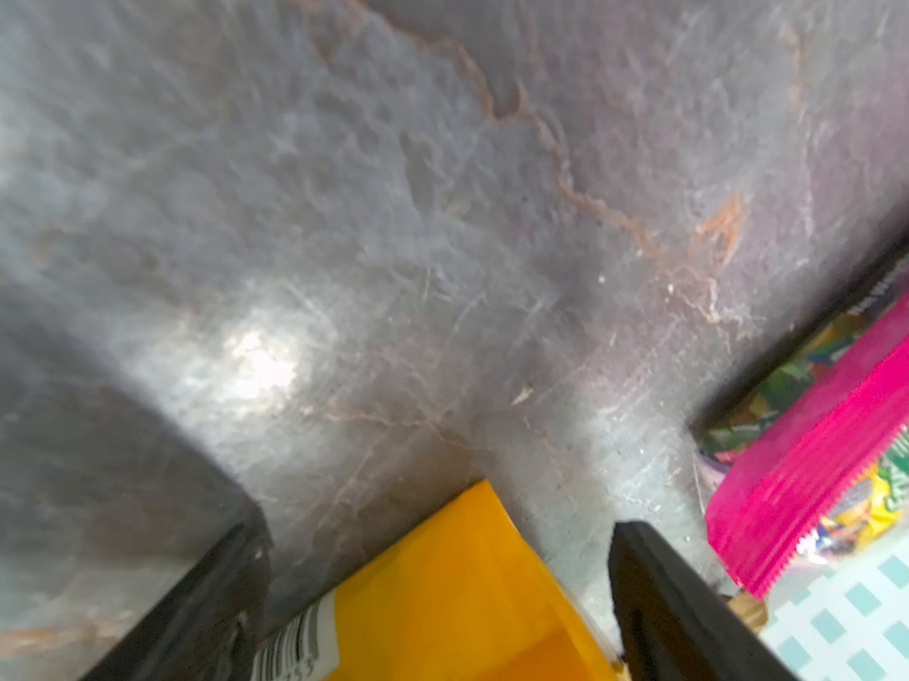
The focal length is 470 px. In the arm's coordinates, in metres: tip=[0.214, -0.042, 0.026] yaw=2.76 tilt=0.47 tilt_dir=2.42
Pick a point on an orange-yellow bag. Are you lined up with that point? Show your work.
Orange-yellow bag: at (452, 635)
Where the gripper would land: (397, 480)
Error right in the image ~ -0.001 m
Error up in the image ~ -0.007 m
Image right, in the arm's axes = (cos(yaw), sin(yaw)) = (cos(2.76), sin(2.76)) = (-0.928, 0.372)
Image up, in the arm's axes = (-sin(yaw), cos(yaw)) = (-0.372, -0.928)
Move = error right * image right + error up * image up = -0.001 * (-0.928, 0.372) + (-0.007) * (-0.372, -0.928) = (0.004, 0.006) m
Target = tip + move = (0.214, -0.042) + (0.004, 0.006) = (0.218, -0.036) m
Length of the move = sqrt(0.004**2 + 0.006**2) = 0.007 m
Lined up (within 0.02 m)? 0.007 < 0.02, so yes
